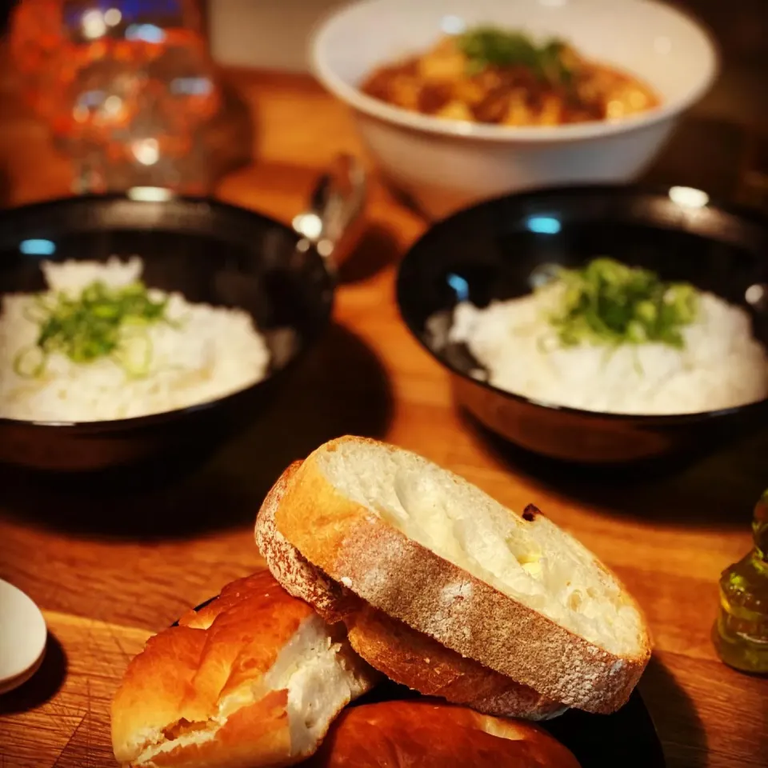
Input: hey which is further back, pixel (336, 515) or the mapo tofu dish at pixel (508, 82)
A. the mapo tofu dish at pixel (508, 82)
B. pixel (336, 515)
Output: A
Input: Give me the depth of the chopped green onion garnish at pixel (94, 327).
A. 0.86 meters
B. 1.42 meters
C. 2.34 meters
D. 0.52 meters
Output: D
Input: Is distance camera to pixel (632, 75) smaller than 0.5 meters?
A. Yes
B. No
Output: B
Input: The slice of sourdough bread at pixel (466, 571): less than 0.2 meters from camera?
A. No
B. Yes
Output: A
Input: Along the viewing direction, how far away is pixel (722, 308)?
A. 1.97 meters
B. 0.55 meters
C. 1.04 meters
Output: B
Input: Depth reading at pixel (502, 211)?
A. 0.17 meters
B. 1.05 meters
C. 0.57 meters
D. 0.31 meters
Output: C
Input: Let me check the distance from the slice of sourdough bread at pixel (466, 571) to pixel (722, 308).
A. 0.97 meters
B. 0.22 meters
C. 0.46 meters
Output: B
